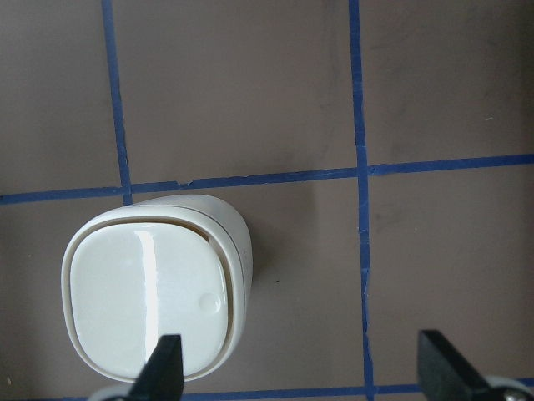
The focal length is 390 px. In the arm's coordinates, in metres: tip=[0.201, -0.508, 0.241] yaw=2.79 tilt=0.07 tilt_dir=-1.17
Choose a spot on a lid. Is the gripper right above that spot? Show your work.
Lid: pixel (147, 280)
Going straight down, the gripper lands at: (292, 243)
Error right in the image ~ -0.100 m
Error up in the image ~ 0.000 m
Image right, in the arm's axes = (cos(yaw), sin(yaw)) = (cos(2.79), sin(2.79)) = (-0.939, 0.344)
Image up, in the arm's axes = (-sin(yaw), cos(yaw)) = (-0.344, -0.939)
Move = error right * image right + error up * image up = -0.100 * (-0.939, 0.344) + 0.000 * (-0.344, -0.939) = (0.094, -0.034) m
Target = tip + move = (0.201, -0.508) + (0.094, -0.034) = (0.295, -0.542) m
Distance to move = sqrt(0.094**2 + (-0.034)**2) = 0.100 m
Lined up (within 0.02 m)? 0.100 >= 0.02, so no
